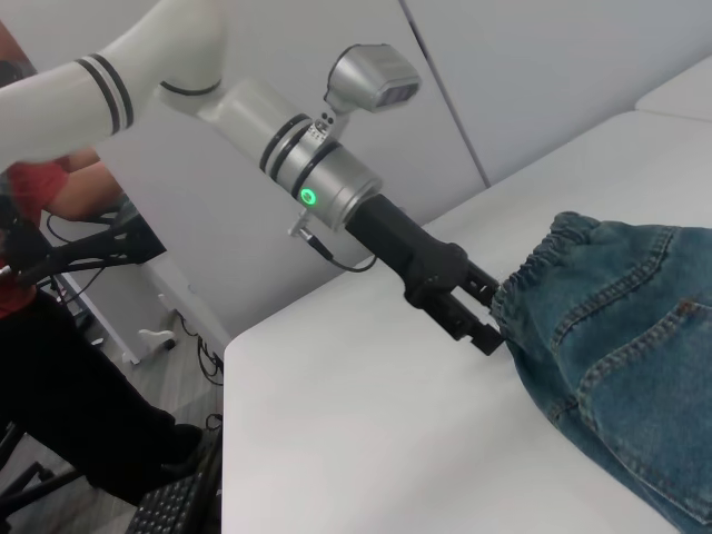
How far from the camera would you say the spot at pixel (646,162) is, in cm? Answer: 69.4 centimetres
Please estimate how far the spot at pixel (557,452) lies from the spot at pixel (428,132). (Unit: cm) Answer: 49.3 centimetres
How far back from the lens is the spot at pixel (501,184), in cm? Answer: 84.0 centimetres
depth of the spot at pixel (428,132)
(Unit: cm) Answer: 82.4 centimetres
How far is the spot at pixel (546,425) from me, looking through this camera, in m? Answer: 0.446 metres
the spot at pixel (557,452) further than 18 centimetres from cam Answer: yes
